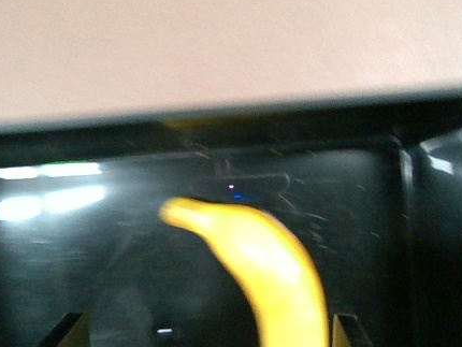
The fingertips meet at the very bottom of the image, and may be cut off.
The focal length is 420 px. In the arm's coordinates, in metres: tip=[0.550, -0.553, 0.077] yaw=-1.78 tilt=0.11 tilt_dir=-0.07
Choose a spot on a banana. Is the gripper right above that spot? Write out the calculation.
Banana: pixel (272, 293)
Where the gripper would land: (222, 288)
Offset right in the image ≈ 0.026 m
Offset up in the image ≈ 0.008 m
Image right, in the arm's axes = (cos(yaw), sin(yaw)) = (cos(-1.78), sin(-1.78)) = (-0.208, -0.978)
Image up, in the arm's axes = (-sin(yaw), cos(yaw)) = (0.978, -0.208)
Move = offset right * image right + offset up * image up = 0.026 * (-0.208, -0.978) + 0.008 * (0.978, -0.208) = (0.002, -0.027) m
Target = tip + move = (0.550, -0.553) + (0.002, -0.027) = (0.552, -0.580) m
Distance to move = sqrt(0.002^2 + (-0.027)^2) = 0.027 m
Lined up (within 0.02 m)? 0.027 >= 0.02, so no
